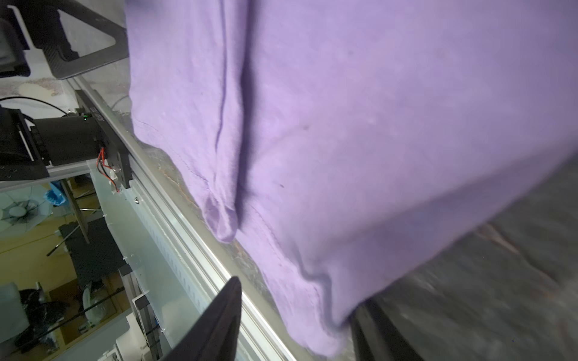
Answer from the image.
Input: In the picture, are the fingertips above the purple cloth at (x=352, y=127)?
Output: No.
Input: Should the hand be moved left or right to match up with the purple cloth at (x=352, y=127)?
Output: My answer: right.
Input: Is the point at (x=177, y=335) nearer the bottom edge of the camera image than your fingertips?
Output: Yes.
